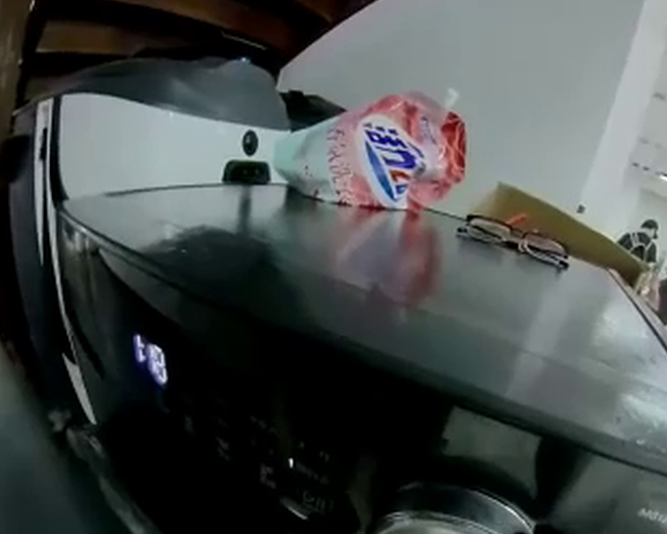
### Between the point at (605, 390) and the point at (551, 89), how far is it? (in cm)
My estimate is 161.4 centimeters.

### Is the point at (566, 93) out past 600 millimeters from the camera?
yes

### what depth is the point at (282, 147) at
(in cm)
About 52.2 centimeters from the camera.

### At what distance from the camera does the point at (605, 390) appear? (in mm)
Somewhere near 81 millimeters.

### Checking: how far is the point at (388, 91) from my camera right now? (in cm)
I'd say 161.0 centimeters.

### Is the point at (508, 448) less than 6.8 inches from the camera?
yes

